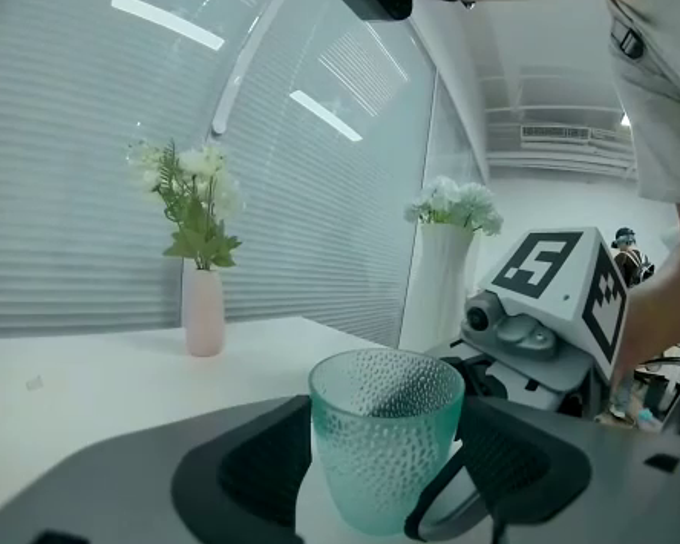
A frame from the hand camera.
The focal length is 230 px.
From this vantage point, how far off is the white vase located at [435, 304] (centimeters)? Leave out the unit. 27.9
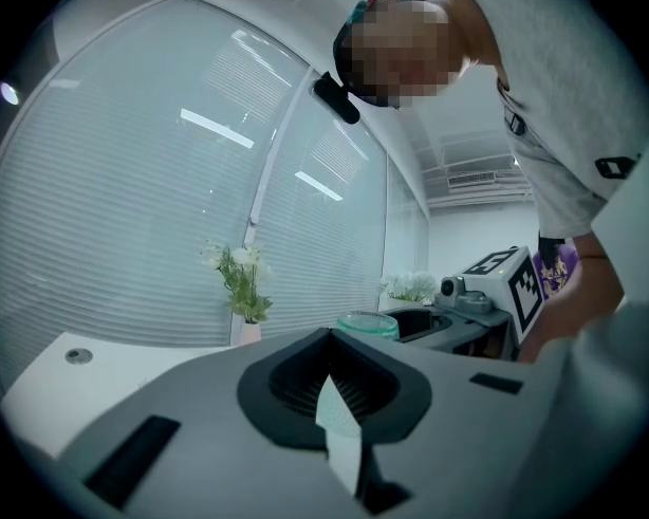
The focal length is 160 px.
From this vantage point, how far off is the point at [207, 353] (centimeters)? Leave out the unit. 33.6
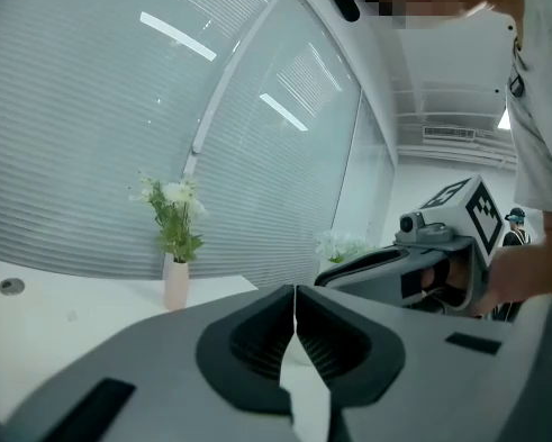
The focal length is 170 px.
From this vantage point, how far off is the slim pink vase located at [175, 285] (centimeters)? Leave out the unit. 36.0
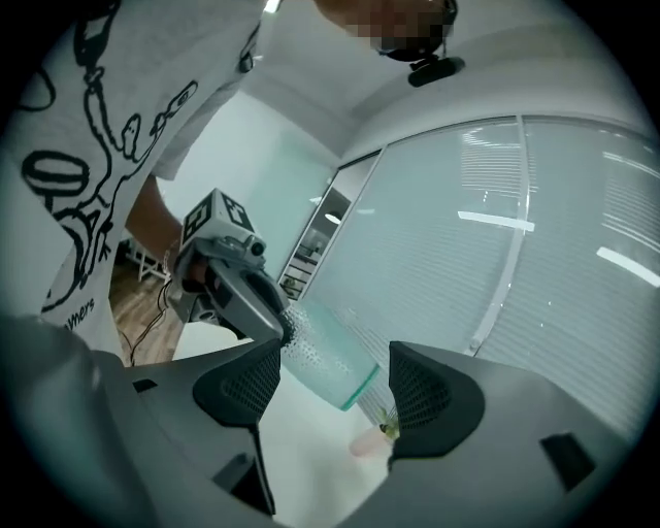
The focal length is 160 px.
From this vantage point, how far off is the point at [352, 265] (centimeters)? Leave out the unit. 98.4
